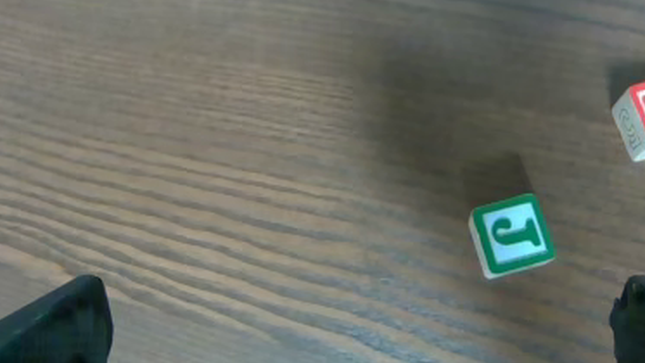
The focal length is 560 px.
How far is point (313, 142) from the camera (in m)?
0.308
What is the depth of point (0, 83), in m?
0.352
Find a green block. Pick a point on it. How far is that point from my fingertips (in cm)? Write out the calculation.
Where the fingertips would meet: pixel (350, 310), depth ≈ 9.5 cm
Green block: pixel (512, 237), depth ≈ 24.7 cm
Ahead = object depth − fingertip depth = 24.7 − 9.5 = 15.2 cm
Right of the fingertips ≈ 7.0 cm
Down from the fingertips ≈ 2.2 cm
Distance = √(ahead² + right² + down²) = √(15.2² + 7.0² + 2.2²) = 16.9 cm
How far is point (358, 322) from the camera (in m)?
0.273
